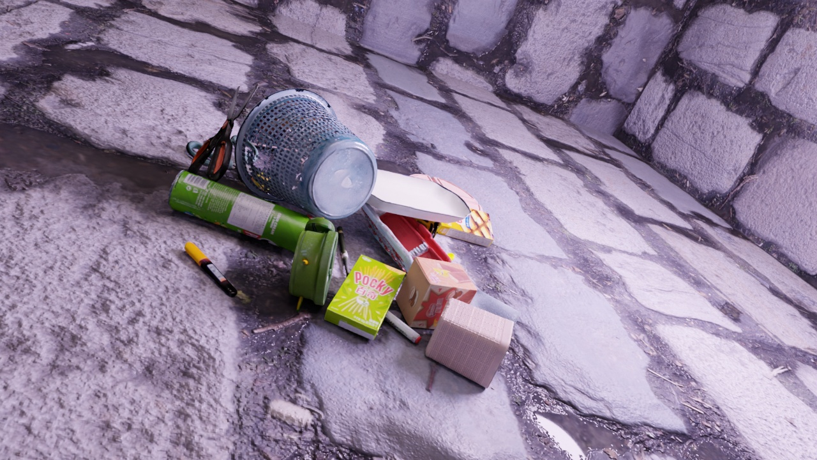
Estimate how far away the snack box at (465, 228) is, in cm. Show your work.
Edges: (439, 224), (493, 239)
True size across the view ≈ 13.2 cm
Size in the image = √((493 - 439)² + (239 - 224)²) = 56 px
Focal length ≈ 590 px
Depth = focal length × true size / size in the image = 590 × 13.2 / 56 = 139.1 cm
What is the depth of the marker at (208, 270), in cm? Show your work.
Edges: (185, 243), (235, 295)
True size across the view ≈ 10.9 cm
Size in the image = √((235 - 185)² + (295 - 243)²) = 72 px
Depth = focal length × true size / size in the image = 590 × 10.9 / 72 = 89.3 cm
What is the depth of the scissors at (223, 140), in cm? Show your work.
Edges: (256, 82), (208, 179)
True size across the view ≈ 19.6 cm
Size in the image = √((256 - 208)² + (179 - 82)²) = 108 px
Depth = focal length × true size / size in the image = 590 × 19.6 / 108 = 107.1 cm
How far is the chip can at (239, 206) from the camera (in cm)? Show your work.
Edges: (171, 186), (300, 234)
True size across the view ≈ 23.4 cm
Size in the image = √((300 - 171)² + (234 - 186)²) = 138 px
Depth = focal length × true size / size in the image = 590 × 23.4 / 138 = 100.0 cm
